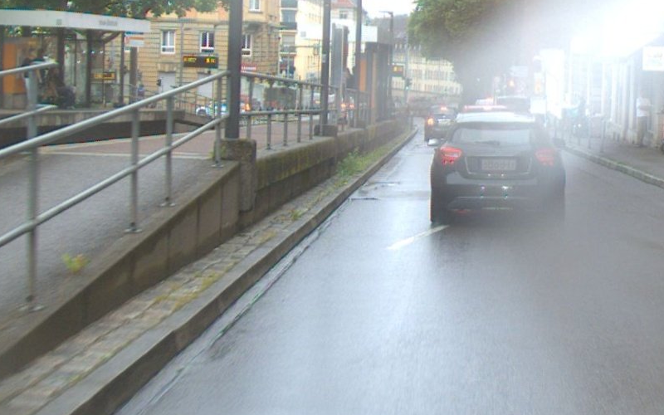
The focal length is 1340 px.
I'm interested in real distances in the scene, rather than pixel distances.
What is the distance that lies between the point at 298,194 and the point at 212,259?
7.36 metres

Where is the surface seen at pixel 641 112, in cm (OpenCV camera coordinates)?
(1019, -295, 4340)

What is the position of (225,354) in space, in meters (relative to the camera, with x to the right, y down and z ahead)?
(-0.62, 0.82, 8.10)

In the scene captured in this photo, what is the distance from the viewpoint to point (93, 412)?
620cm

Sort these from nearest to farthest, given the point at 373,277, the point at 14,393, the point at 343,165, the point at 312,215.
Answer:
the point at 14,393
the point at 373,277
the point at 312,215
the point at 343,165

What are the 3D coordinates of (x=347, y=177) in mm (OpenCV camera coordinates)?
(263, -490, 22979)

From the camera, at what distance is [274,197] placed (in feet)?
54.5

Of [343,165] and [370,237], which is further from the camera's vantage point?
[343,165]

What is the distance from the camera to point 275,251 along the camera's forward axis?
499 inches

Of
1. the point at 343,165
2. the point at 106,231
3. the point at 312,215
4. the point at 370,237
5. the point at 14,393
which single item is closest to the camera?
the point at 14,393

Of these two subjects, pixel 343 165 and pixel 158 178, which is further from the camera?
pixel 343 165

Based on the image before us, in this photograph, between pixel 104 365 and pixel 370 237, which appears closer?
pixel 104 365

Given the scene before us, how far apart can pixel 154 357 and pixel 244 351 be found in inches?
30.1

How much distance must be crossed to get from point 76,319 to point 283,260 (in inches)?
200

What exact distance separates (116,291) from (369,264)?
426 cm

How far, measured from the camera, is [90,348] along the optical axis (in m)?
7.42

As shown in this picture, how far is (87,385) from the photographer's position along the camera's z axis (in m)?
6.55

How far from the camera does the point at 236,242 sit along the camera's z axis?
42.3 feet

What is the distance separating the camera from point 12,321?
7.24 metres

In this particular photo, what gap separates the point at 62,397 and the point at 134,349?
118 cm

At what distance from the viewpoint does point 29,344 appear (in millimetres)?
6960

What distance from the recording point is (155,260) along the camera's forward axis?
9899 millimetres

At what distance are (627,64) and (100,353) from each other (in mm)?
44979
